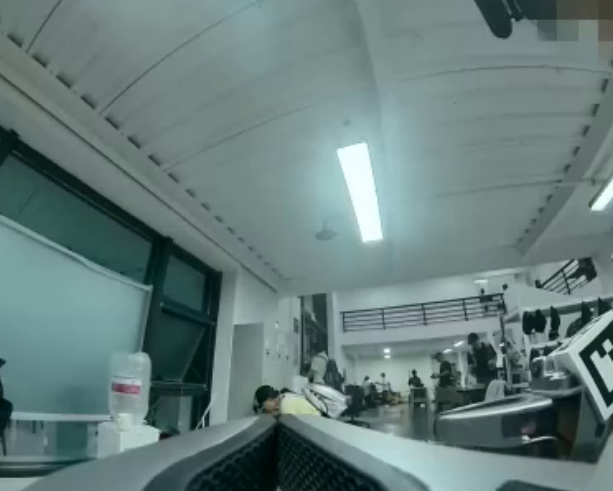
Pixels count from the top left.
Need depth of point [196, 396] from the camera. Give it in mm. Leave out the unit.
2293

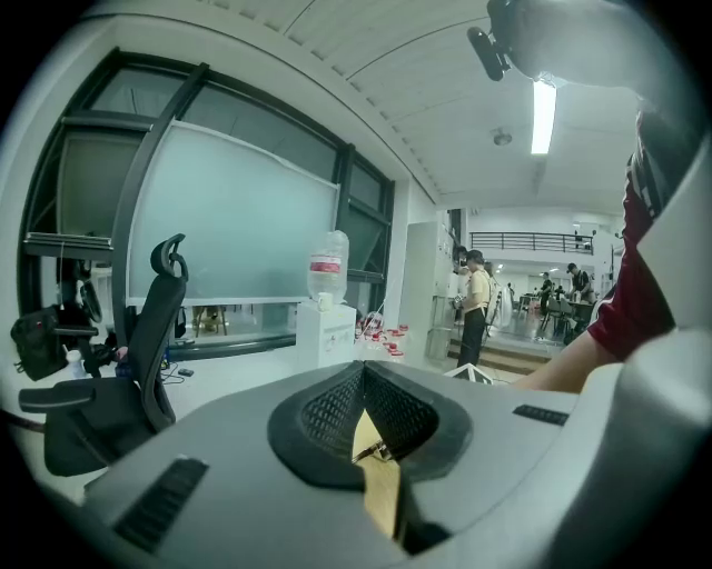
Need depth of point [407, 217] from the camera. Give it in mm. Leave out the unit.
2177

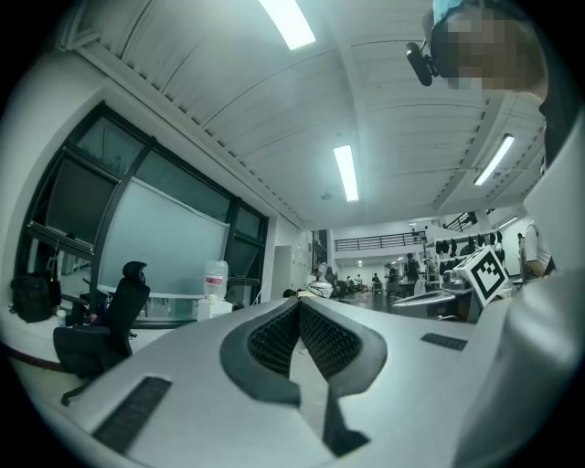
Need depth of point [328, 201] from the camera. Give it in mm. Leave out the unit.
3010

